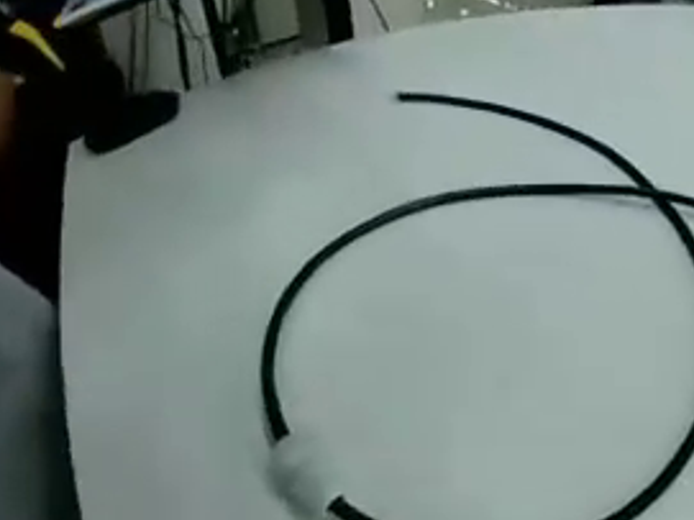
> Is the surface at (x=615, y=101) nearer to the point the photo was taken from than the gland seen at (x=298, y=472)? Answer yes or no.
no
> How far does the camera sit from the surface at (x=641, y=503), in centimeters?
Somewhere near 16.5 cm.
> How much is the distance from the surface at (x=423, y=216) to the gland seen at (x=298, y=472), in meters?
The distance is about 0.181 m.
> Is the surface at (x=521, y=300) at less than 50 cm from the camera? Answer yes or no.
yes
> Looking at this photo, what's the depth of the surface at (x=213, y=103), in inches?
Its depth is about 20.4 in.
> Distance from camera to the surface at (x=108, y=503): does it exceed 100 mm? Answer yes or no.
yes
